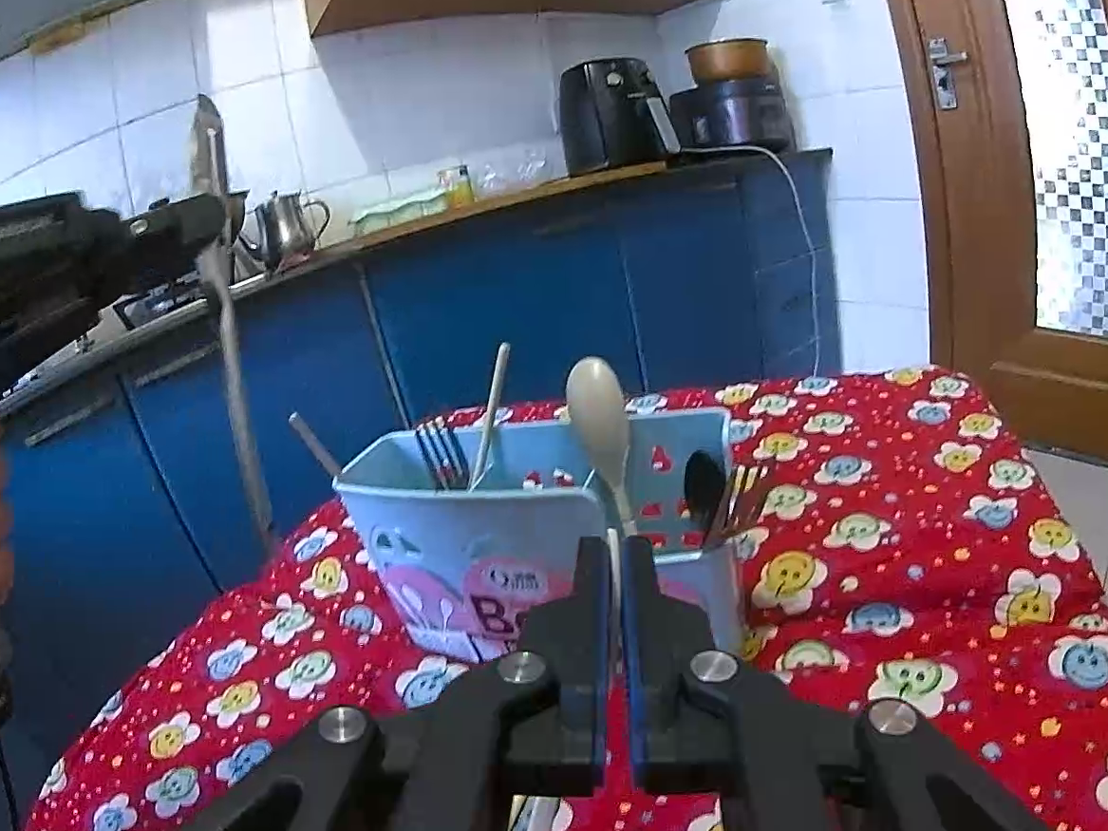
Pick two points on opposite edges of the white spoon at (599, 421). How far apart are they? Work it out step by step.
Physical size: about 7.9 cm
Edges: (583, 359), (626, 518)
Size in the image = sqrt((626 - 583)^2 + (518 - 359)^2) = 165 px
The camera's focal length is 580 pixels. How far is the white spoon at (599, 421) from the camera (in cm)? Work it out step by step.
Depth = focal length * physical size / size in the image = 580 * 7.9 / 165 = 27.8 cm
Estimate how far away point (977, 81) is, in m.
1.000
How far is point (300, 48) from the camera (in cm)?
99.8
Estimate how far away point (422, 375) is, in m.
0.845
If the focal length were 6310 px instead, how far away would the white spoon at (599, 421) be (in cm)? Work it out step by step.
Depth = focal length * physical size / size in the image = 6310 * 7.9 / 165 = 302.1 cm
